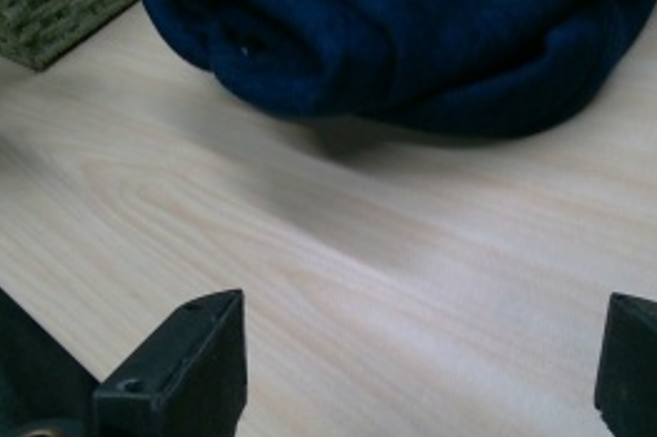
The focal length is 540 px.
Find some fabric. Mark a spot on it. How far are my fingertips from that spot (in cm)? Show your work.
Where the fingertips would meet: pixel (411, 326), depth ~ 11.2 cm
Fabric: pixel (473, 61), depth ~ 17.6 cm
Forward = object depth - fingertip depth = 17.6 - 11.2 = 6.4 cm
Right of the fingertips ~ 2.5 cm
Down from the fingertips ~ -8.2 cm
Total distance = sqrt(forward**2 + right**2 + down**2) = sqrt(6.4**2 + 2.5**2 + (-8.2)**2) = 10.7 cm
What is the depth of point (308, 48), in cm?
18.5
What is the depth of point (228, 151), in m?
0.250
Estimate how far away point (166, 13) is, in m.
0.242
